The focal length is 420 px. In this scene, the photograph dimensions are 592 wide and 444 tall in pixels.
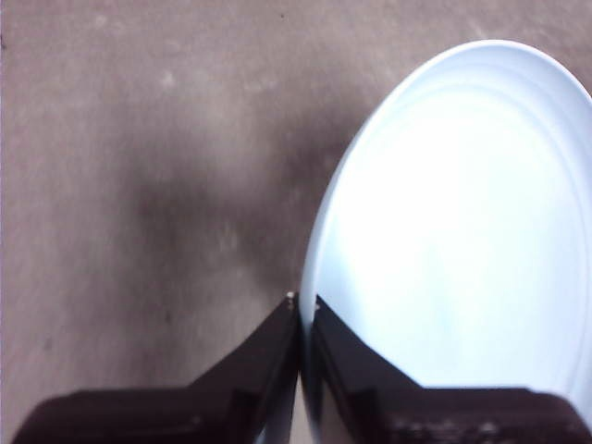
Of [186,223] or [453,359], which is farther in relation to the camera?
[186,223]

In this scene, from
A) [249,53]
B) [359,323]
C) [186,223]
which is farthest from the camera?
[249,53]

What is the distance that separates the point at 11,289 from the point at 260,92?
23.7cm

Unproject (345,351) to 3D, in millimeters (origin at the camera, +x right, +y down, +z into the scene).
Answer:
(9, 28, 92)

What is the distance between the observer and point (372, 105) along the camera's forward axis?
385mm

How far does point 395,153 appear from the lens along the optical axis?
164mm

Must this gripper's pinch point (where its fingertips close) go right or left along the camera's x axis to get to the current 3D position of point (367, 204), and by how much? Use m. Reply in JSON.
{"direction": "right", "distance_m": 0.024}

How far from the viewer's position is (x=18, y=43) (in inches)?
13.40

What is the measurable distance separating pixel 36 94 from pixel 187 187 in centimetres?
13.9

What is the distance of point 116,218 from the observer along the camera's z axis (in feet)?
0.994

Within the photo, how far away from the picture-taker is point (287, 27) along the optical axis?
0.400 metres

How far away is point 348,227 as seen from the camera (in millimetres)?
152

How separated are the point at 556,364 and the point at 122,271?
266 mm

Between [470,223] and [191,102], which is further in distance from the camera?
[191,102]

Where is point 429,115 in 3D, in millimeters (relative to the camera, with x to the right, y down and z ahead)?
(51, -44, 171)

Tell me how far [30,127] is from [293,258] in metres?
0.220

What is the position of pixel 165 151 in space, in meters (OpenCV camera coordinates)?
(-0.108, -0.056, 0.330)

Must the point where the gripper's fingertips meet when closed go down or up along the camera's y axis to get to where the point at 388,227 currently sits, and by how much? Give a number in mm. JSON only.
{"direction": "up", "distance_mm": 25}

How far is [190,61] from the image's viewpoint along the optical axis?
14.39 inches

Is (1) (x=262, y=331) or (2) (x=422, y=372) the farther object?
(2) (x=422, y=372)

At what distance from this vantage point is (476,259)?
193mm

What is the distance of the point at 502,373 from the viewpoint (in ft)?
0.646

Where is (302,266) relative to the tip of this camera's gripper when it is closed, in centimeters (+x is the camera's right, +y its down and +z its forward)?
(-0.1, 0.6, 18.0)

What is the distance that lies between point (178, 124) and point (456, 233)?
0.798ft

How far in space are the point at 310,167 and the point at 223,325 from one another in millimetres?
143

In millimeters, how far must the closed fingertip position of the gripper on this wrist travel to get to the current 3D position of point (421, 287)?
66

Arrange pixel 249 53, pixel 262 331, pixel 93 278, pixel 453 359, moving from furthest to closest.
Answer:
1. pixel 249 53
2. pixel 93 278
3. pixel 453 359
4. pixel 262 331
